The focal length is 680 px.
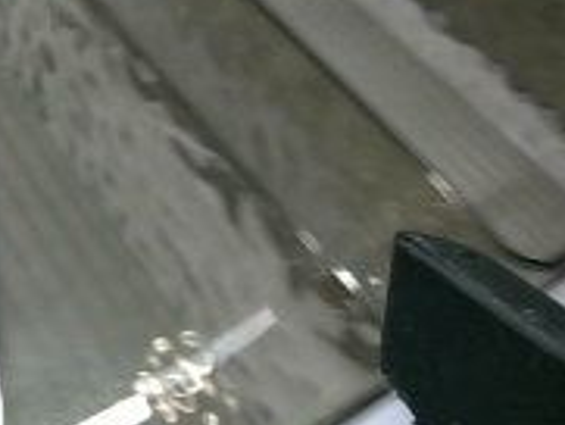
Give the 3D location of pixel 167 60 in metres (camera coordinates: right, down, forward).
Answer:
(-0.048, -0.062, 0.275)

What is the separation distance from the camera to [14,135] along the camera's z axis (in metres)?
0.252

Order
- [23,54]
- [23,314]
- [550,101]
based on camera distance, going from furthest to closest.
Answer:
[550,101], [23,54], [23,314]

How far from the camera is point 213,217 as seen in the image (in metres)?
0.195

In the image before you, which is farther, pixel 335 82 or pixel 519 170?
pixel 519 170

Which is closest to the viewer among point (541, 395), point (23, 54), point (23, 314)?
point (541, 395)

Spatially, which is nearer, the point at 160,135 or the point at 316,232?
the point at 160,135

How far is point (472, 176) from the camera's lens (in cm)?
32.9

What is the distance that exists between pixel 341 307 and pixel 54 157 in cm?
13.9

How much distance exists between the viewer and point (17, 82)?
0.268 meters

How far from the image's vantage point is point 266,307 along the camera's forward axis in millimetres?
191

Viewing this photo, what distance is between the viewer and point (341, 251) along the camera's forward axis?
0.236m

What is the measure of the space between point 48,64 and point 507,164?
0.705ft

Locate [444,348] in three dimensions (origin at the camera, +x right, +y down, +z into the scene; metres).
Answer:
(0.020, 0.017, 0.092)

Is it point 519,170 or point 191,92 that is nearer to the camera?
point 191,92

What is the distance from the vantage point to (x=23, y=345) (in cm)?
20.2

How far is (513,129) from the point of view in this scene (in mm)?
351

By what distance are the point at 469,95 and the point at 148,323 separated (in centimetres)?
21.3

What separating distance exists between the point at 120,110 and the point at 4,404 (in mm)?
99

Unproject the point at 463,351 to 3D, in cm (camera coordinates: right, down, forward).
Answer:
(2.1, 1.7, 8.9)

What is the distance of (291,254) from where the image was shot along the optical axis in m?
0.176

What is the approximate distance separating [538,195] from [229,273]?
0.613 feet

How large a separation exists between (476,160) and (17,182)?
0.208 meters
